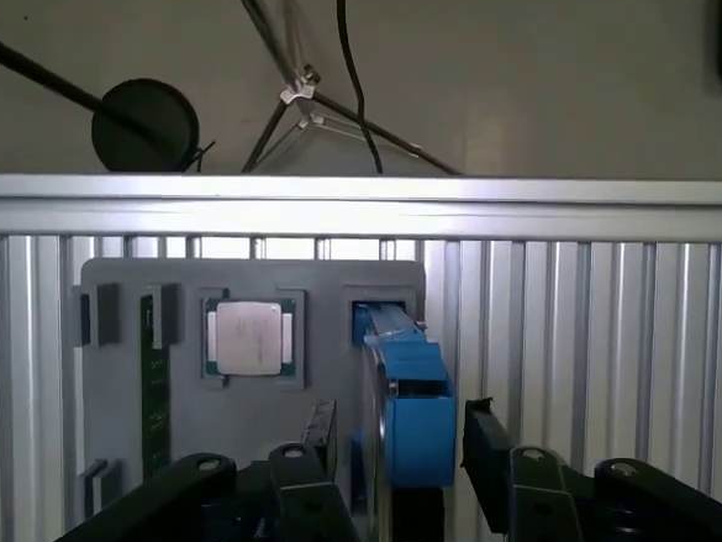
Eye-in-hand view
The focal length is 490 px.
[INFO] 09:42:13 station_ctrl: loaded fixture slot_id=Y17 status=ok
Query: Does the surface at (526, 87) lie farther from the camera than the narrow green memory stick at (154, 398)? (Y/N)
Result: Y
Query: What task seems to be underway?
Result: Handling computer parts on a grey board
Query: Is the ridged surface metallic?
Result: Yes, it looks metallic
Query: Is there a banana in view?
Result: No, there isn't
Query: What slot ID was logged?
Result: Y17
